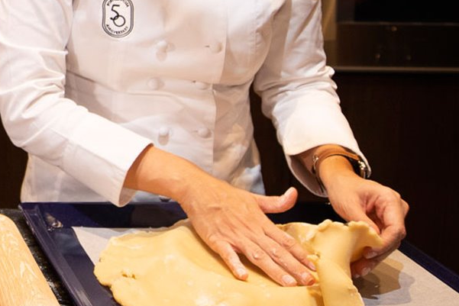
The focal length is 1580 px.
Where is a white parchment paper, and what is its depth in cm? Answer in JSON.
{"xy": [381, 293], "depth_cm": 175.8}
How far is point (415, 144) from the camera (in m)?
3.13
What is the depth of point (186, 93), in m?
2.14
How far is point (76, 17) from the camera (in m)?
2.13
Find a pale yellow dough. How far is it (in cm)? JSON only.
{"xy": [234, 302], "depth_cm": 165.3}
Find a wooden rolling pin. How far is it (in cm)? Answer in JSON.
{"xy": [23, 302], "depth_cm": 154.3}
